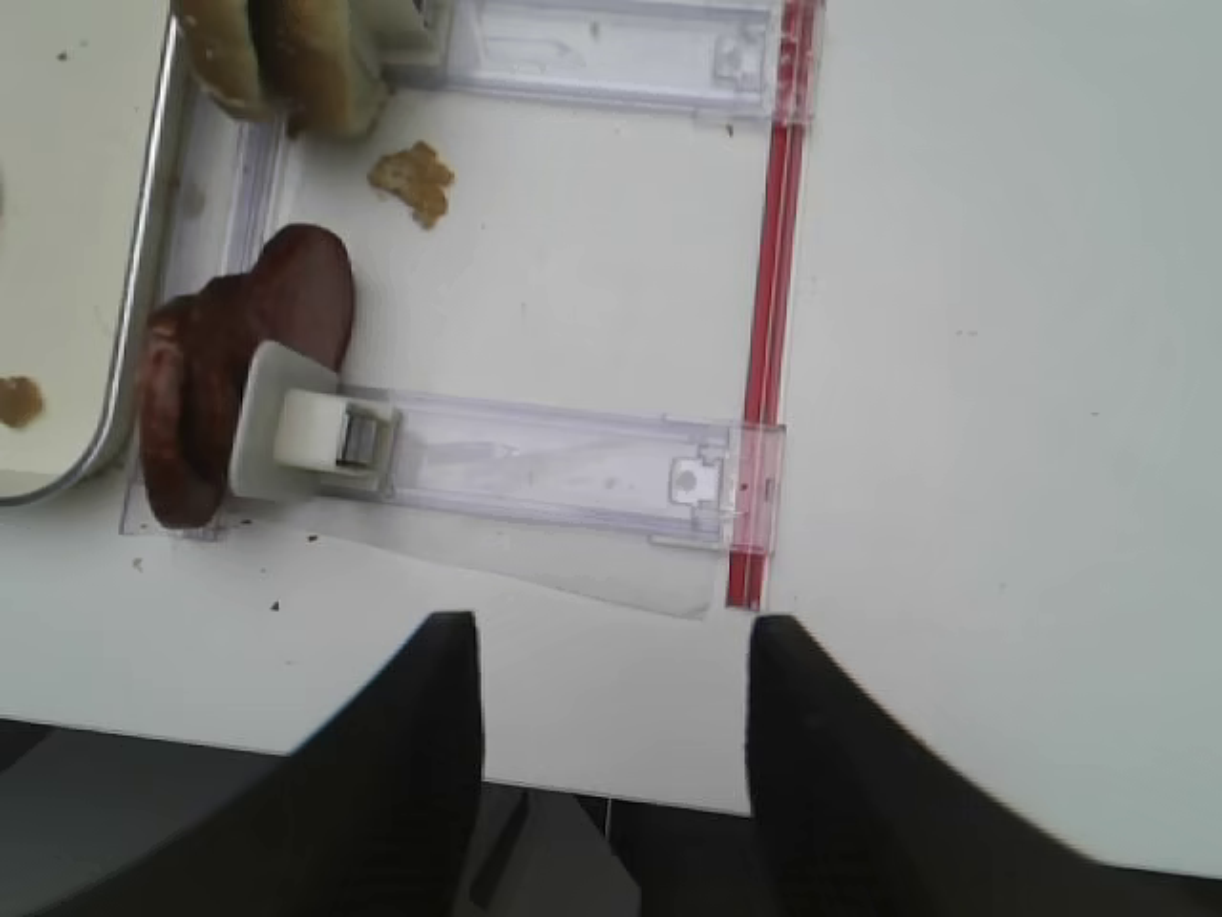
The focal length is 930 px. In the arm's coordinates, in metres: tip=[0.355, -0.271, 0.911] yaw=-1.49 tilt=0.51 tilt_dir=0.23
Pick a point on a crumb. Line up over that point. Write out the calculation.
Crumb: at (413, 172)
Spot straight below the gripper: (655, 610)
Error right in the picture ≈ -0.075 m
Error up in the picture ≈ 0.134 m
Picture right, in the arm's axes = (cos(yaw), sin(yaw)) = (cos(-1.49), sin(-1.49)) = (0.081, -0.997)
Picture up, in the arm's axes = (-sin(yaw), cos(yaw)) = (0.997, 0.081)
Move = error right × picture right + error up × picture up = -0.075 × (0.081, -0.997) + 0.134 × (0.997, 0.081) = (0.128, 0.086) m
Goal = tip + move = (0.355, -0.271) + (0.128, 0.086) = (0.483, -0.185) m
Length of the move = √(0.128² + 0.086²) = 0.154 m
Already lined up (within 0.02 m)? 0.154 ≥ 0.02, so no
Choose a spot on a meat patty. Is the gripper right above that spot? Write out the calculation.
Meat patty: at (294, 300)
Spot straight below the gripper: (655, 610)
Error right in the picture ≈ -0.092 m
Error up in the picture ≈ 0.081 m
Picture right, in the arm's axes = (cos(yaw), sin(yaw)) = (cos(-1.49), sin(-1.49)) = (0.081, -0.997)
Picture up, in the arm's axes = (-sin(yaw), cos(yaw)) = (0.997, 0.081)
Move = error right × picture right + error up × picture up = -0.092 × (0.081, -0.997) + 0.081 × (0.997, 0.081) = (0.073, 0.098) m
Goal = tip + move = (0.355, -0.271) + (0.073, 0.098) = (0.428, -0.173) m
Length of the move = √(0.073² + 0.098²) = 0.122 m
Lined up (within 0.02 m)? 0.122 ≥ 0.02, so no
